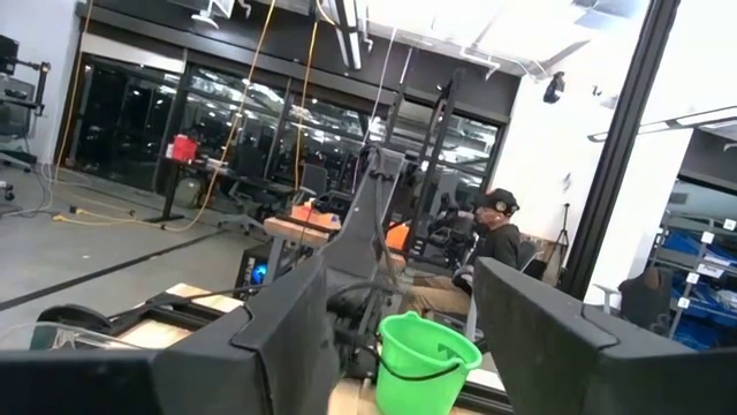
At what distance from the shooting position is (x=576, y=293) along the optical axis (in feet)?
2.16

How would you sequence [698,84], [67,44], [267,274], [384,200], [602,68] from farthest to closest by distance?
[67,44] > [602,68] > [698,84] > [267,274] > [384,200]

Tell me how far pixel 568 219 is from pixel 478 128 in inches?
60.14

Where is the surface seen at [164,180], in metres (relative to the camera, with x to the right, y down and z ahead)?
(-2.822, -0.422, 5.058)

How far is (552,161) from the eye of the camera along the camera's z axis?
14.271 feet

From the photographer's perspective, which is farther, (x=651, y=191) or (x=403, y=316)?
(x=651, y=191)

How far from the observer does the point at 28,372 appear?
3.4cm

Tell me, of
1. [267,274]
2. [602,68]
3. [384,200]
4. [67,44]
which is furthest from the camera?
[67,44]

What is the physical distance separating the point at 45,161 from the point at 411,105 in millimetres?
4650

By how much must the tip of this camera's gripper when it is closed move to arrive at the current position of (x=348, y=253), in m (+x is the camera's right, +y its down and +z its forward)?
(-0.033, 0.024, 0.275)

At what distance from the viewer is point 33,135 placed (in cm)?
457.4

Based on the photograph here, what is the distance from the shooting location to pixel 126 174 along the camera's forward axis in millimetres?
4964

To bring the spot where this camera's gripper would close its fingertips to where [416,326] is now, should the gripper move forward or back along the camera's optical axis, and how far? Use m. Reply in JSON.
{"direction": "forward", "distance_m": 0.555}

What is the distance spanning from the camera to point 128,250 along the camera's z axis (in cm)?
334.5

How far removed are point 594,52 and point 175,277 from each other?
15.951ft

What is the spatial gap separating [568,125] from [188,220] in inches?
190.54

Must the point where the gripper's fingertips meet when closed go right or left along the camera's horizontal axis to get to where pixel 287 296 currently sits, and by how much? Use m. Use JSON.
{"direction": "left", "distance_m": 0.028}

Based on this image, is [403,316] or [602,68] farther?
[602,68]

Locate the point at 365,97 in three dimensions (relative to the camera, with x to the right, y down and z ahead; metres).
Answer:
(-0.066, -1.428, 4.677)

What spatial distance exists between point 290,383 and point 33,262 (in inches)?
138.89

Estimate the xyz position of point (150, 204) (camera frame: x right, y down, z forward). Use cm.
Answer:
(-303.9, -9.3, 510.2)

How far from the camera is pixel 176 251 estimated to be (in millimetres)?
3662

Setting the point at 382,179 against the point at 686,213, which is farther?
the point at 686,213

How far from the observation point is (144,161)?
4.96 metres

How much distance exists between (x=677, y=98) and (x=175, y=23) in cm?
567.5

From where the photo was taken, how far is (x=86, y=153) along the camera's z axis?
195.64 inches

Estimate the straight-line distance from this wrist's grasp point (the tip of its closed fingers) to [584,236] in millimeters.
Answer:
655
